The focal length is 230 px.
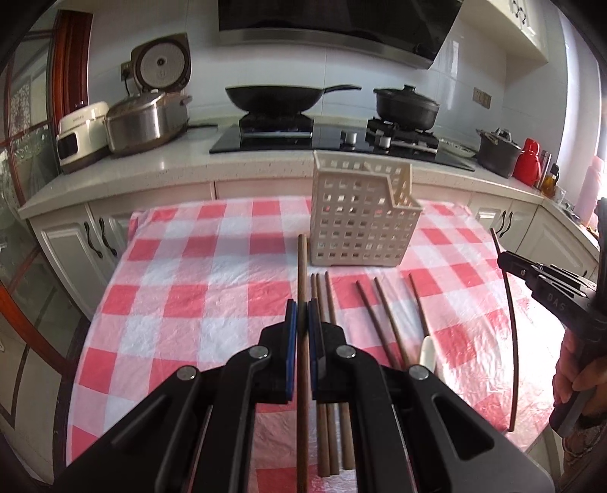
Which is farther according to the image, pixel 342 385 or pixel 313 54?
pixel 313 54

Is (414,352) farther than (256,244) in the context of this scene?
No

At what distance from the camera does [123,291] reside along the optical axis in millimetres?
272

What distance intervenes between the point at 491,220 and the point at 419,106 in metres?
0.514

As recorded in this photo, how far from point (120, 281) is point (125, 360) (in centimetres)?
14.7

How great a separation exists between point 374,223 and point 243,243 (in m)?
0.210

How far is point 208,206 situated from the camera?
47.2cm

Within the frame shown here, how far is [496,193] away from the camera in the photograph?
571 millimetres

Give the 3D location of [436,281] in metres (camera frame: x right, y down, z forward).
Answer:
(0.214, 0.052, 0.328)

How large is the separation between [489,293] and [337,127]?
2.593ft

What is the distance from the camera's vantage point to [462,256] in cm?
38.5

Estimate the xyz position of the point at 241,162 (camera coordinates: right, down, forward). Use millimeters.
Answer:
(-121, -174, 433)

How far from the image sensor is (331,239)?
312 millimetres

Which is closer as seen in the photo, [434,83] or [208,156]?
[208,156]

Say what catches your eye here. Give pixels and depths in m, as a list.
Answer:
- checked tabletop (182, 303): 0.271 m
- wooden chopstick (302, 273): 0.149 m

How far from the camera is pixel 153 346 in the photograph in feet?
0.714

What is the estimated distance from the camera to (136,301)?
0.262 metres

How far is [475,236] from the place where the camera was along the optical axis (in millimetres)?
448
